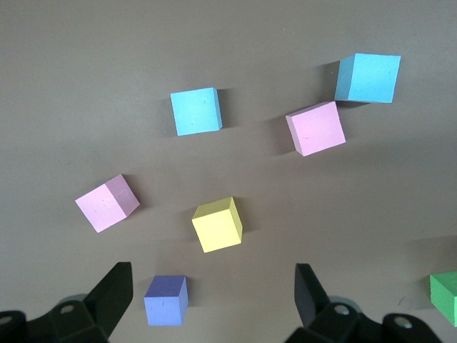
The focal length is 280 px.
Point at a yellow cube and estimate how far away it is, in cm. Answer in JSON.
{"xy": [216, 221], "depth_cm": 42.6}
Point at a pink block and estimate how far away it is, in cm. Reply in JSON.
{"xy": [107, 205], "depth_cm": 43.2}
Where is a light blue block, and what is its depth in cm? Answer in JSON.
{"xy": [367, 75], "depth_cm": 36.4}
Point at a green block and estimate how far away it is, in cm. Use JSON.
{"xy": [443, 284], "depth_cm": 46.8}
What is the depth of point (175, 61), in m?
0.428
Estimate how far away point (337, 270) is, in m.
0.505
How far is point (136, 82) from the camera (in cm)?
43.9
